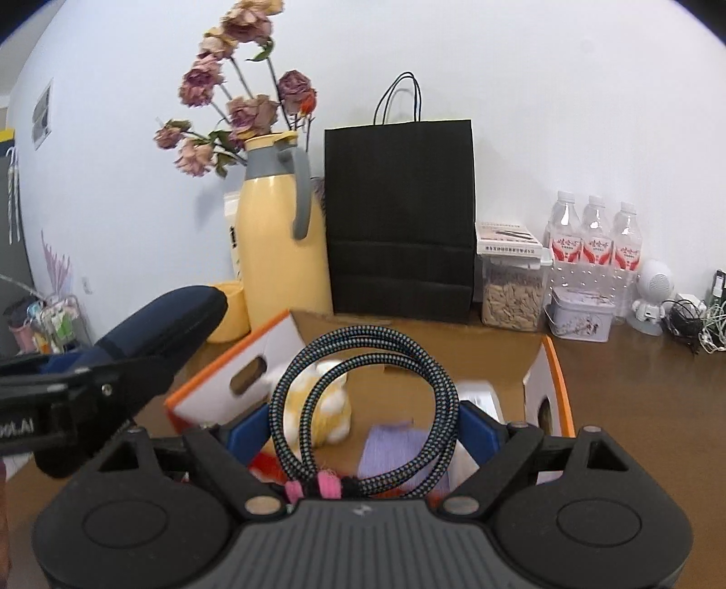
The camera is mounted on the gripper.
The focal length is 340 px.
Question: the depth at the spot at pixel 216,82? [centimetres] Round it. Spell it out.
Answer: Forty centimetres

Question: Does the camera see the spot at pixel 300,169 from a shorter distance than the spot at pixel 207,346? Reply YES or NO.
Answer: YES

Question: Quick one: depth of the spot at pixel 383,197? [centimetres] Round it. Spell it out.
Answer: Fifty-two centimetres

